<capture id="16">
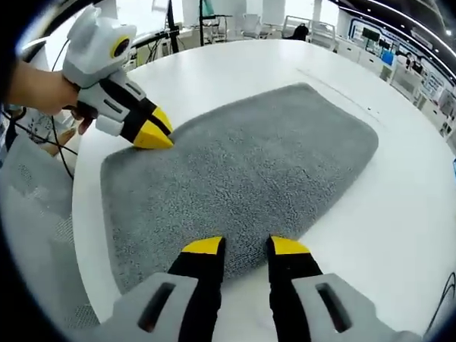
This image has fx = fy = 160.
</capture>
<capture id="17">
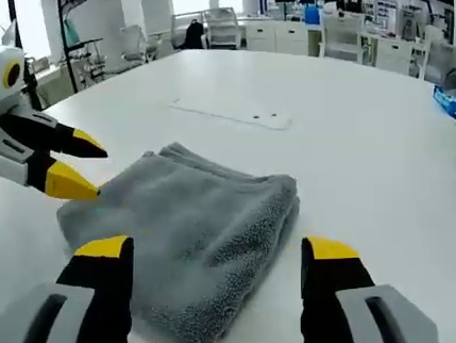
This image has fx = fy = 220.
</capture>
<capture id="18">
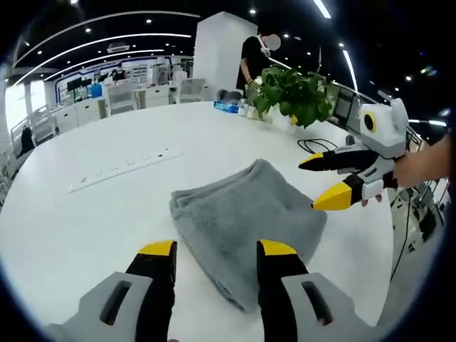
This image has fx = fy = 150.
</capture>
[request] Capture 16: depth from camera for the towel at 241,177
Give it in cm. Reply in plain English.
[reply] About 15.8 centimeters.
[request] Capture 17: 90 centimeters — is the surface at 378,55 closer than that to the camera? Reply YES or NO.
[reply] NO
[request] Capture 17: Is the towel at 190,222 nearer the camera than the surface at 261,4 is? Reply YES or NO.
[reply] YES
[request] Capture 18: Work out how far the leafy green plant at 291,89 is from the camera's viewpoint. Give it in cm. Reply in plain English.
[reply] Close to 47.4 centimeters.
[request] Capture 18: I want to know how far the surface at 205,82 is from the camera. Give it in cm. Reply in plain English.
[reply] Estimated at 239.1 centimeters.
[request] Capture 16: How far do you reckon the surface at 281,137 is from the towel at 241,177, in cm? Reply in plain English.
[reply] I get 7.3 centimeters.
